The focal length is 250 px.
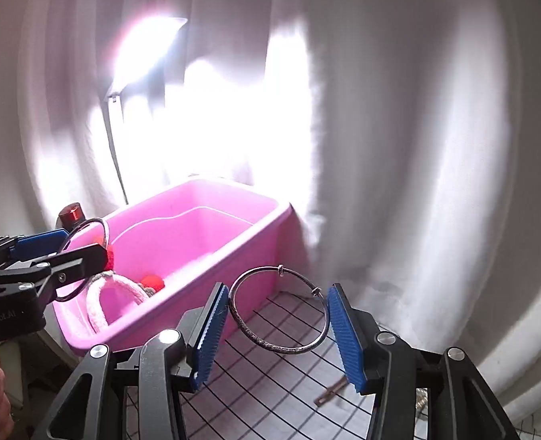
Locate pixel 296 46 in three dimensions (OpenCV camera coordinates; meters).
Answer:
(0.029, -0.208, 0.239)

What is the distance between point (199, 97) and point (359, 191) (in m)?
0.33

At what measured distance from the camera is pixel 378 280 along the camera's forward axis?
0.36 metres

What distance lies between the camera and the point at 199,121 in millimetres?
422

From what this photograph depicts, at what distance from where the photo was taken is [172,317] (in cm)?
23.4

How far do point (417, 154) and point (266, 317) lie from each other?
350mm

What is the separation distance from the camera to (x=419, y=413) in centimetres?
21.7

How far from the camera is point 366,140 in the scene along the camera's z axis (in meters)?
0.28

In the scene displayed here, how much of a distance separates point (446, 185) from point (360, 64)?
0.560 feet

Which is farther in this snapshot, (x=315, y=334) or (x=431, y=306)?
(x=315, y=334)

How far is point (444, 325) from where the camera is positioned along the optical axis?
221 mm

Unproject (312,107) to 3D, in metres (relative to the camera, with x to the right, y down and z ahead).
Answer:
(0.048, -0.131, 0.263)

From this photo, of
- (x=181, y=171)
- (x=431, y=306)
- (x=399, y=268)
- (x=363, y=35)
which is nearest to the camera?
(x=363, y=35)

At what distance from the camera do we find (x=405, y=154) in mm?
276

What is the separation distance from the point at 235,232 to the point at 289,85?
0.968 ft

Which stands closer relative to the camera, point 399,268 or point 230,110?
point 399,268

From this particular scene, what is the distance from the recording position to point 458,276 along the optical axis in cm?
19.5
